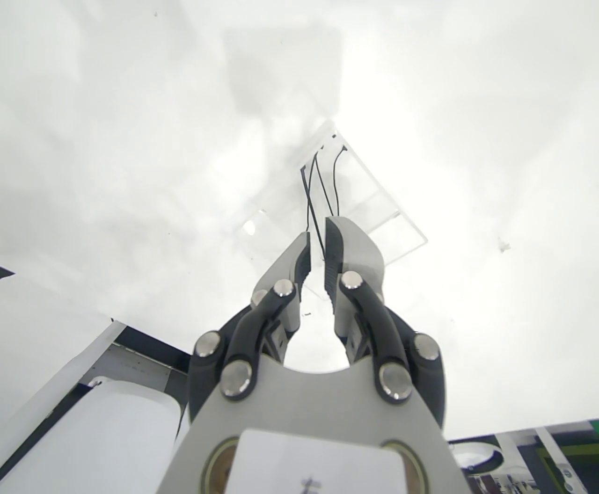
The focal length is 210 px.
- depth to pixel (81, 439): 25.1 cm
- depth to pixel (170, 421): 33.1 cm
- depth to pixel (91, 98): 13.5 cm
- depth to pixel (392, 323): 7.3 cm
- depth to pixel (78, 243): 20.2 cm
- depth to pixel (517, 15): 10.8 cm
